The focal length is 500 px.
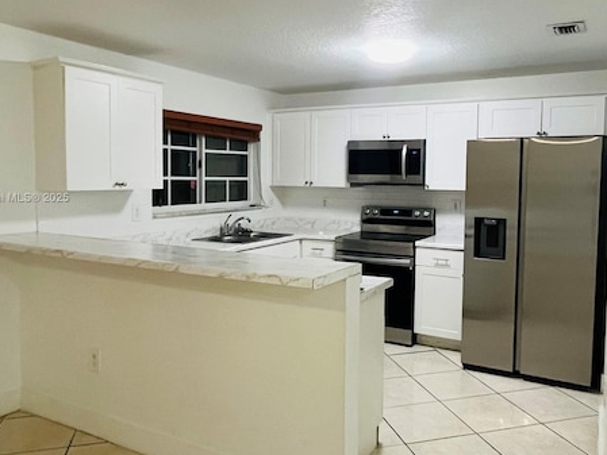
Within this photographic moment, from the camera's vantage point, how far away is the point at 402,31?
2.89 meters

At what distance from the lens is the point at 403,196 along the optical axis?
4725mm

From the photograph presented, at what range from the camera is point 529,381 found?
350 centimetres

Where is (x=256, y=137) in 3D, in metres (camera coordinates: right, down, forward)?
(-0.47, -0.91, 5.00)

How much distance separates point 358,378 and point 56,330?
1821mm

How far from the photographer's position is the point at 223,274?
6.60 feet

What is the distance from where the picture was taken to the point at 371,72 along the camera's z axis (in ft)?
13.5

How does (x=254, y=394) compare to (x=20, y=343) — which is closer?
(x=254, y=394)

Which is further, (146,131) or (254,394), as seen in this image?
(146,131)

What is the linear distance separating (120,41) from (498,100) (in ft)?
9.35

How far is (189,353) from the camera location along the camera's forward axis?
2.48 meters

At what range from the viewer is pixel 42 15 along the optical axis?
275cm

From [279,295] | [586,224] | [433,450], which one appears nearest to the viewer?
[279,295]

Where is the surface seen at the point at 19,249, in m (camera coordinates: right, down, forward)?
(-1.47, 0.11, 2.69)

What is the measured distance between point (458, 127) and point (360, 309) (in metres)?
2.40

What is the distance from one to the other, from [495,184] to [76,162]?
2.74 meters

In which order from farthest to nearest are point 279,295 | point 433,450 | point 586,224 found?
1. point 586,224
2. point 433,450
3. point 279,295

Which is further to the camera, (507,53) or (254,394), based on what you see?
(507,53)

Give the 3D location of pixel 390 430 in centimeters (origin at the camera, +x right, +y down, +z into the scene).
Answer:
(49, 113, 286)

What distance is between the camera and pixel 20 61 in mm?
3021

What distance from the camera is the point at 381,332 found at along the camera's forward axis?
2701mm

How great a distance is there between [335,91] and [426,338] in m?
2.52

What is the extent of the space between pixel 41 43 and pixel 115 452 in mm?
2409
